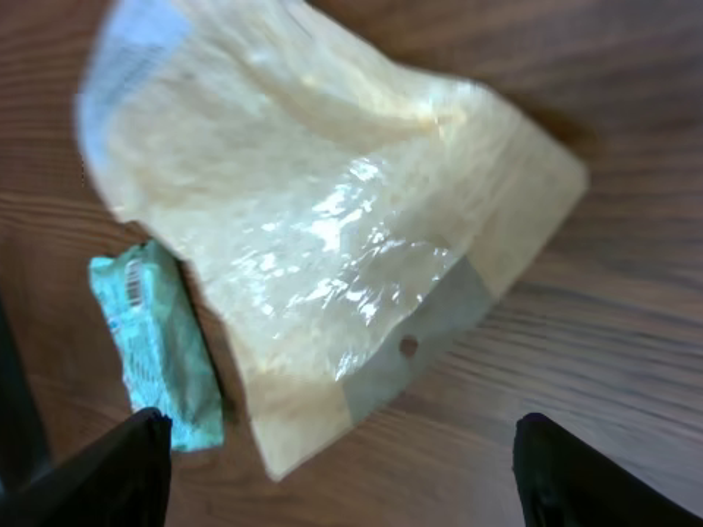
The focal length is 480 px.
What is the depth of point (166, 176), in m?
0.184
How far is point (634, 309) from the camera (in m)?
0.156
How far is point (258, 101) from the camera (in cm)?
17.5
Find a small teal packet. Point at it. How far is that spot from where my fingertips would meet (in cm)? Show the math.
Where the fingertips would meet: pixel (353, 436), depth: about 9.5 cm
Small teal packet: pixel (135, 283), depth: about 26.0 cm
Ahead = object depth - fingertip depth = 26.0 - 9.5 = 16.5 cm
Right of the fingertips: about -12.0 cm
Down from the fingertips: about -2.3 cm
Distance = sqrt(ahead^2 + right^2 + down^2) = sqrt(16.5^2 + (-12.0)^2 + (-2.3)^2) = 20.5 cm
